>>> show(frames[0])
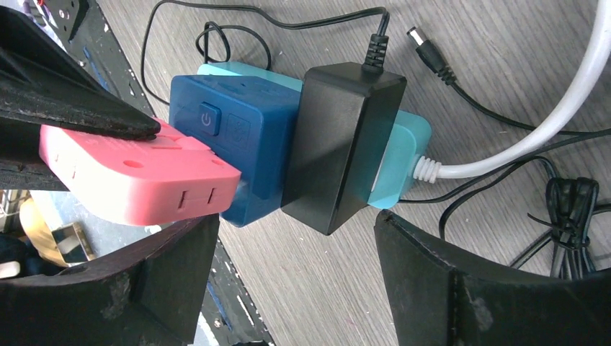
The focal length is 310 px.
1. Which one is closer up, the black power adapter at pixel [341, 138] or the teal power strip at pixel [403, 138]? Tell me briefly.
Looks like the black power adapter.
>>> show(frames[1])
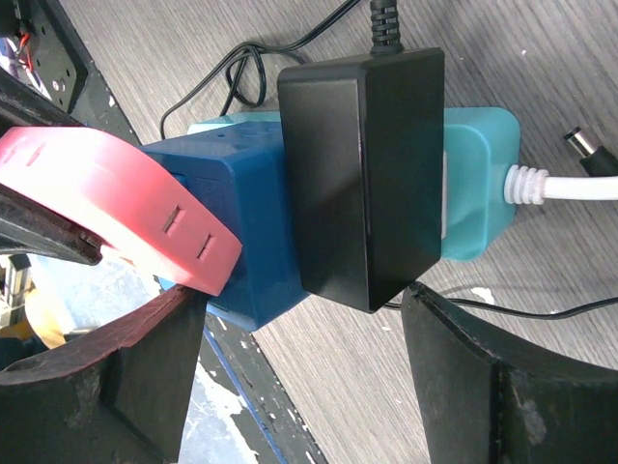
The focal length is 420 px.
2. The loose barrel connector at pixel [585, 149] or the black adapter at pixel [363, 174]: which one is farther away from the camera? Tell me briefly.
The loose barrel connector is farther.
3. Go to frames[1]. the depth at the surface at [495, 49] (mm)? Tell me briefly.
Estimated at 143 millimeters.
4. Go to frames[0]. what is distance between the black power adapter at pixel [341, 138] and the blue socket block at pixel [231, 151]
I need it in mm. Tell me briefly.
Somewhere around 49 millimeters.
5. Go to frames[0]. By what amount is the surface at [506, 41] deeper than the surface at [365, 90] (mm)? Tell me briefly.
Around 30 millimeters deeper.
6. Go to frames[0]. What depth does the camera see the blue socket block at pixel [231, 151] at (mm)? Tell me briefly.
It's 137 millimeters away.
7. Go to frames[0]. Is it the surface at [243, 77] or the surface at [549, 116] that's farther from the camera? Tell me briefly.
the surface at [243, 77]
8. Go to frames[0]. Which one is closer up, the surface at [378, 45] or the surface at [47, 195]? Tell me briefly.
The surface at [378, 45] is in front.
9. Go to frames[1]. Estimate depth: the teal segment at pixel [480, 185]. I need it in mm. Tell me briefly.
Looks like 128 millimeters.
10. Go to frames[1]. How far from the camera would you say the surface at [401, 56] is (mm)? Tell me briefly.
Looks like 108 millimeters.
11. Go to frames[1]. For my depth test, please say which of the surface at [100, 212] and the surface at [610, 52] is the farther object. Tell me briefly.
Probably the surface at [610, 52].
